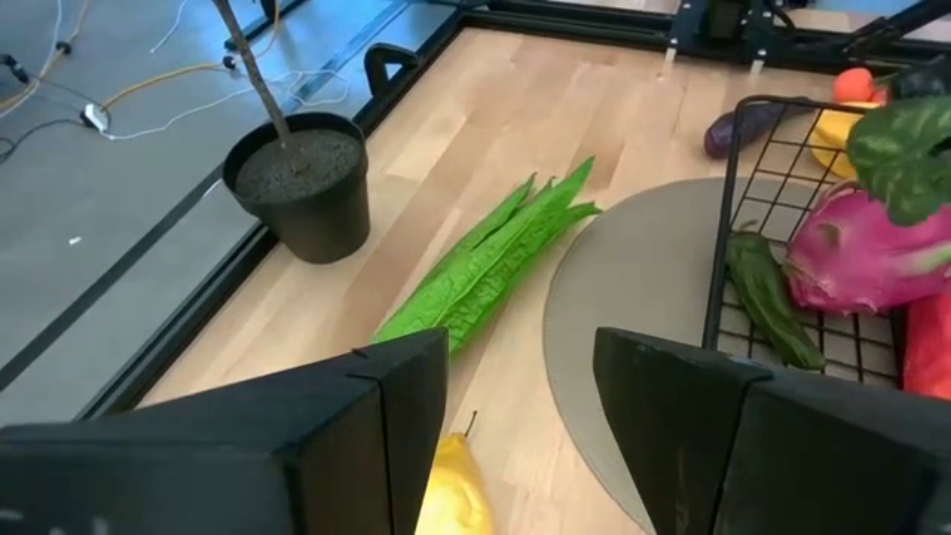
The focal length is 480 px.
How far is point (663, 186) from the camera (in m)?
0.57
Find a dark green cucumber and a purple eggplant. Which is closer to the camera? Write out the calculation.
Dark green cucumber: at (758, 277), depth ≈ 40.9 cm
Purple eggplant: at (761, 113), depth ≈ 57.2 cm
Compare the depths: 40.9 < 57.2
Closer to the camera: dark green cucumber
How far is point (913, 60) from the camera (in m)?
0.70
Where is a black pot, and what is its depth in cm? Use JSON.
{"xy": [318, 222], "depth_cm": 43.7}
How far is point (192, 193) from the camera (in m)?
1.98
